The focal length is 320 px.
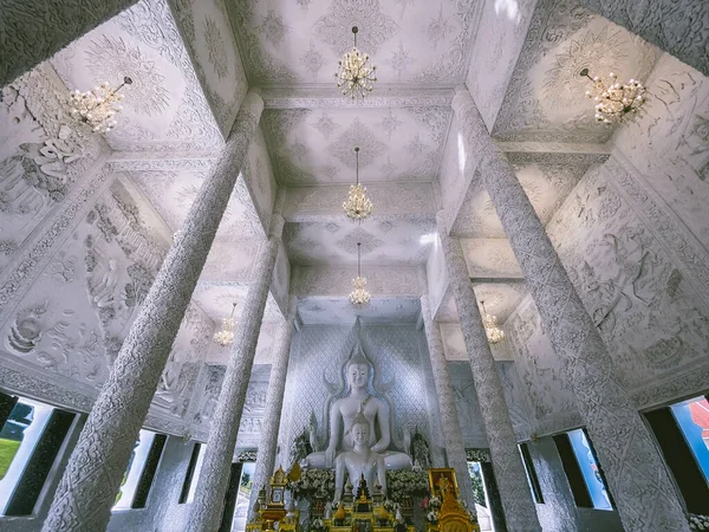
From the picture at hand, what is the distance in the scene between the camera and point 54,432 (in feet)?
18.7

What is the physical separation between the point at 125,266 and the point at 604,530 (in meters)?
11.8

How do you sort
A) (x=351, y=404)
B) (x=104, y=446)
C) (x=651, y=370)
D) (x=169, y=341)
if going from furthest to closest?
(x=351, y=404) > (x=651, y=370) > (x=169, y=341) > (x=104, y=446)

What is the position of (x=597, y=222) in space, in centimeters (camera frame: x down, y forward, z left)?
(-85, 627, -480)

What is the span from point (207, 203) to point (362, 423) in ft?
25.8

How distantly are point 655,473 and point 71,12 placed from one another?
490 cm

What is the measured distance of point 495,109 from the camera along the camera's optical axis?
17.6ft

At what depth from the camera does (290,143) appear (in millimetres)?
8289

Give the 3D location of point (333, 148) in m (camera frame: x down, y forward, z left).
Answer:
(-3.11, 8.38, 0.55)

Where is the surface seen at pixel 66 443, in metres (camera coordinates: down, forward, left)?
(3.25, 5.80, 5.26)

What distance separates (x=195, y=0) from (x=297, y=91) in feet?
8.58

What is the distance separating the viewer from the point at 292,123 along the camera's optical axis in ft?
25.7

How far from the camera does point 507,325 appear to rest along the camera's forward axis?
11.2 meters

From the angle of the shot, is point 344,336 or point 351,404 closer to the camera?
point 351,404

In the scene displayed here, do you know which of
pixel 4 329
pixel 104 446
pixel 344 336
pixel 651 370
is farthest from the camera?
pixel 344 336

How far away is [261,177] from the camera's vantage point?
7.85 m

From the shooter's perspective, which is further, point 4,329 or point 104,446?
point 4,329

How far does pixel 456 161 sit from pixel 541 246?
15.0 ft

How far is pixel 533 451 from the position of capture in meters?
9.56

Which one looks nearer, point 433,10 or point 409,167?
point 433,10

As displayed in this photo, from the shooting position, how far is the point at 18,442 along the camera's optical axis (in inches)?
208

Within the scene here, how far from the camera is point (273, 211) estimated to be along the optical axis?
875 centimetres

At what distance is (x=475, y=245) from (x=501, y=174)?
3.98m
